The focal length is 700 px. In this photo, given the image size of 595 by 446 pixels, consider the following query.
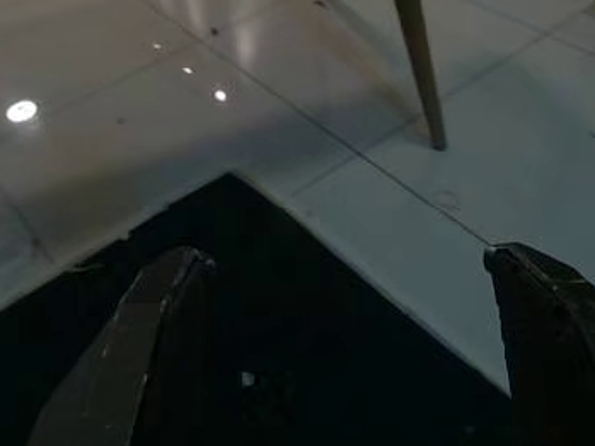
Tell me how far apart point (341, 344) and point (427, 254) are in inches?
8.07

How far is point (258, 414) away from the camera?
3.015ft

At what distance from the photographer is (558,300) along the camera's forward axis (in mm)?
88

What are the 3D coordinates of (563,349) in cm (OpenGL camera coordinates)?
(3.3, -1.6, -8.6)

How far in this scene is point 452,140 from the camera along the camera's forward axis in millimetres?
1234

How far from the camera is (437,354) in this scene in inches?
37.63

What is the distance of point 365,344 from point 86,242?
1.625 feet

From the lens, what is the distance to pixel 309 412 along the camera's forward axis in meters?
0.916

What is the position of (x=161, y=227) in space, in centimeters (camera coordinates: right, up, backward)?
(-22.5, -0.6, -115.8)

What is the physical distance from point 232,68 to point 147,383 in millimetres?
1412

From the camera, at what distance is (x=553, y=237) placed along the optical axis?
1.068 meters

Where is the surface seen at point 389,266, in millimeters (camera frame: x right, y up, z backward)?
(141, -65, -1061)

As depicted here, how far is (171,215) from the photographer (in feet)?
3.851

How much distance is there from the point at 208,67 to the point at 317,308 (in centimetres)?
66.5

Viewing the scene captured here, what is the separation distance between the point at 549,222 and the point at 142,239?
25.75 inches

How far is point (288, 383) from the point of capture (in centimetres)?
94.5

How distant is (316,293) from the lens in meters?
1.039

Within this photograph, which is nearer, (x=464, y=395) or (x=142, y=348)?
(x=142, y=348)

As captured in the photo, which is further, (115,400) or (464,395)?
(464,395)

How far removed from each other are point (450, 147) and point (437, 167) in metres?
0.058
